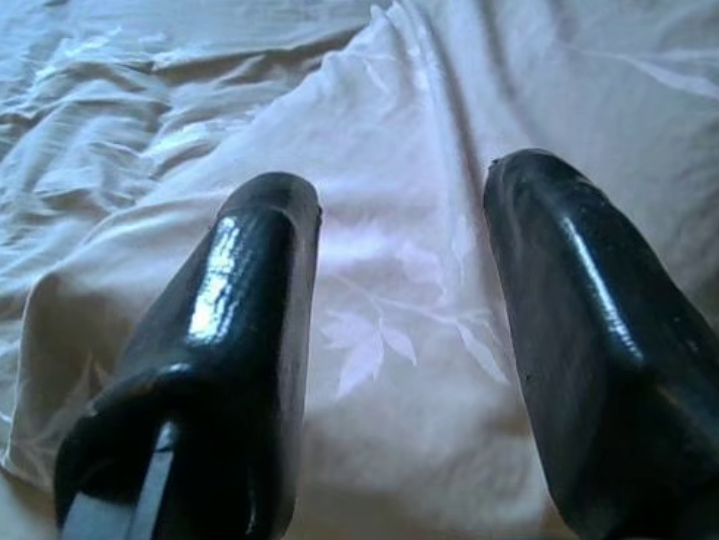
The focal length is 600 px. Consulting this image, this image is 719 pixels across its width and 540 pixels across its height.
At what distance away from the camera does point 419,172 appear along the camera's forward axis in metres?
0.362

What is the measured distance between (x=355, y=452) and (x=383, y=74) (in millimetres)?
306

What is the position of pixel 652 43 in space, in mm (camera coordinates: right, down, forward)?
(210, -163, 413)

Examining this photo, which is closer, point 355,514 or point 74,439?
point 74,439

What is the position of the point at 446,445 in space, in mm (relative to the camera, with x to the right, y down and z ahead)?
(35, 70, 235)

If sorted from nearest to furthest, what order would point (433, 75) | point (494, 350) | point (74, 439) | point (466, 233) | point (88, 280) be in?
point (74, 439) < point (494, 350) < point (466, 233) < point (88, 280) < point (433, 75)

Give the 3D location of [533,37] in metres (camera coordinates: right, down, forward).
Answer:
(0.132, -0.177, 0.445)

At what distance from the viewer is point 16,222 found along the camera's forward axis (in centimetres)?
55.8

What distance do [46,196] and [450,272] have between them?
1.462 feet

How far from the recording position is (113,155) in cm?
60.8

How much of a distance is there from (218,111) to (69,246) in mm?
210

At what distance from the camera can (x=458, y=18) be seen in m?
0.478

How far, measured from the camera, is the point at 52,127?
0.642 metres

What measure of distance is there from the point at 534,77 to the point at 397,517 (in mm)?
307

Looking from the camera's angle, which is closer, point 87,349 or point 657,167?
point 657,167

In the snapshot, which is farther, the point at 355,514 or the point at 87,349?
the point at 87,349

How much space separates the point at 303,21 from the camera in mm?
724

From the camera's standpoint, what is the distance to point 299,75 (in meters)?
0.663

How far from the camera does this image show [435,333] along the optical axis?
0.887ft

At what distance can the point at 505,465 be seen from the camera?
0.221m

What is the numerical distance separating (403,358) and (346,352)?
29mm

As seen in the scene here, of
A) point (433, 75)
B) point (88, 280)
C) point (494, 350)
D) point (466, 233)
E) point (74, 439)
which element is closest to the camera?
point (74, 439)

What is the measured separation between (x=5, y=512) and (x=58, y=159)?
1.156ft
